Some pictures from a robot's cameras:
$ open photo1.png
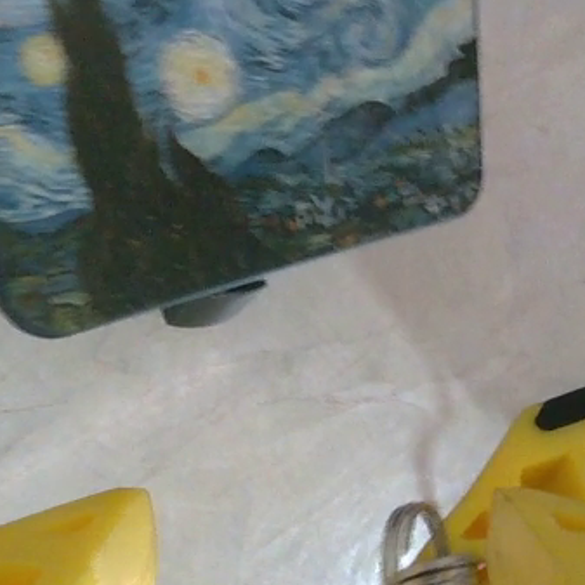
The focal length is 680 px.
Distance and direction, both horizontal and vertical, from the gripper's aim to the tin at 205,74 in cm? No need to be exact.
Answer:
left 3, then up 4
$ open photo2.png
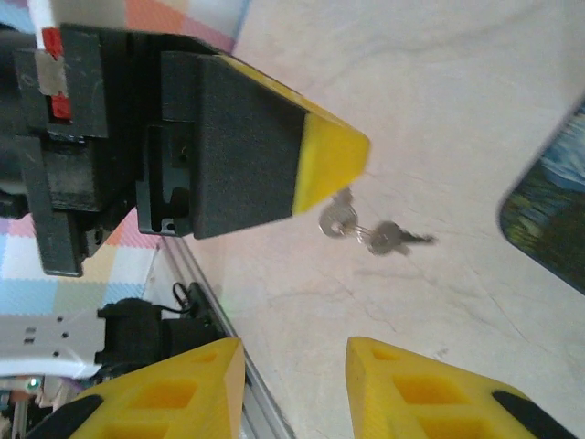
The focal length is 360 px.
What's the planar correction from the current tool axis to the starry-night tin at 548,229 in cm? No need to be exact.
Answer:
right 10, then up 1
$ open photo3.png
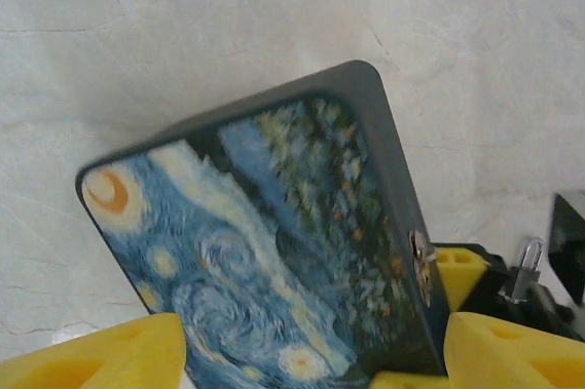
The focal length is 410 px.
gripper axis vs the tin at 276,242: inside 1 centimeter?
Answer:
No.
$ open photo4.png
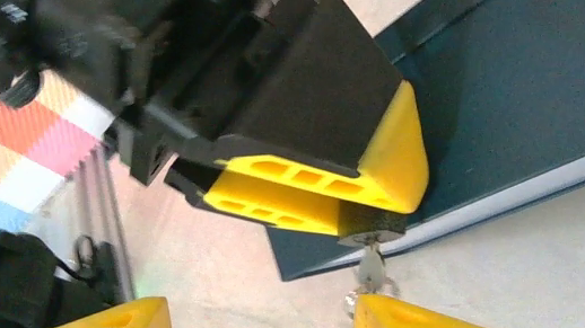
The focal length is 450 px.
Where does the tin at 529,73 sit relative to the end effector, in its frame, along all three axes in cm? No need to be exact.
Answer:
right 8, then up 3, then forward 7
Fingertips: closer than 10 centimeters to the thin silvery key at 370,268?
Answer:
Yes.
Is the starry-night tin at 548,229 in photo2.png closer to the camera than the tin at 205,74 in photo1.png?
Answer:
Yes.
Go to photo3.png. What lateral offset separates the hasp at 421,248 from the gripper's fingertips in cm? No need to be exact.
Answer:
right 5
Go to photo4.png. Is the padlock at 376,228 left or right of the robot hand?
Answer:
right
